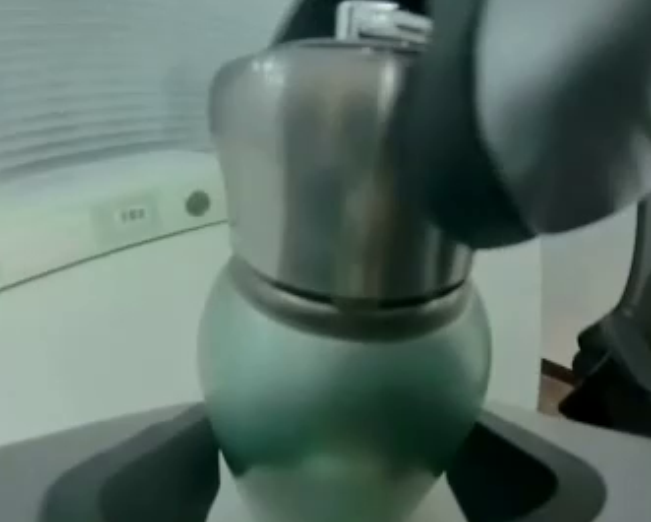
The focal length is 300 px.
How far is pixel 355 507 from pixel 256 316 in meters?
0.055

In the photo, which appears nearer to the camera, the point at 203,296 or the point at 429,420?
the point at 429,420

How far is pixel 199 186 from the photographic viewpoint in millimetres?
301

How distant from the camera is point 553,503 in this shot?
3.3 cm

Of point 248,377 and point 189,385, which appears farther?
point 189,385

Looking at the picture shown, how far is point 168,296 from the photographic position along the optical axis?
214 mm

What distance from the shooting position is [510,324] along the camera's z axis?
0.207 metres

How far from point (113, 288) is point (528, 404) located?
30.5 centimetres

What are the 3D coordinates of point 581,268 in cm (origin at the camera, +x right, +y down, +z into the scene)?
(79.0, 2.3, 74.4)

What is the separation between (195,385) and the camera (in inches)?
5.91

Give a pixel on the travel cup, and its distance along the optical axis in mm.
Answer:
(337, 383), 48 mm

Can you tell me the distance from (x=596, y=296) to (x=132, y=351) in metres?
1.136

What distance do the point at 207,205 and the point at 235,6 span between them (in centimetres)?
48.8

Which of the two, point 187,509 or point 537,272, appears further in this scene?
point 537,272

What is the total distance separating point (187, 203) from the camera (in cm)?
29.9

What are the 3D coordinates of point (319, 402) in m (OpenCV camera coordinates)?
(-0.001, 0.025, 0.049)

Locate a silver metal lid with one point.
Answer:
(337, 166)

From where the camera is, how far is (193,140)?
1.790ft

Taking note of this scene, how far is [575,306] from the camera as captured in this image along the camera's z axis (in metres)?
0.806
